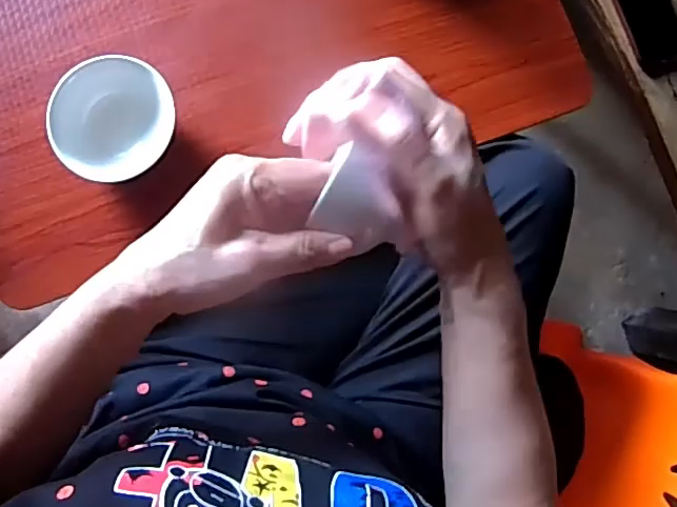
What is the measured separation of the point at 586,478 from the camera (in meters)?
0.817

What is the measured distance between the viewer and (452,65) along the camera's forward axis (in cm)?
55.9

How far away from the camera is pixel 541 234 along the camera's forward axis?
1.735ft

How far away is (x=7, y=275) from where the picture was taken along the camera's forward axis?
19.58 inches

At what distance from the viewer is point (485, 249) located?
13.42 inches

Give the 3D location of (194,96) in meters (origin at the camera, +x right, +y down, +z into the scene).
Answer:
(-0.121, -0.133, 0.528)

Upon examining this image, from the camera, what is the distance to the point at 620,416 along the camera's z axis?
2.632ft

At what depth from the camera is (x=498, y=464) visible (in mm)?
387

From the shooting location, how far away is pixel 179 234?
0.316m

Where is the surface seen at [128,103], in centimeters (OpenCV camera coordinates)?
(-17.0, -12.2, 49.6)

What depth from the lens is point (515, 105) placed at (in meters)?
0.572

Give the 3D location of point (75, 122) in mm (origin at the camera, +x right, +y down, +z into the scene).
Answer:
(-208, -104, 478)
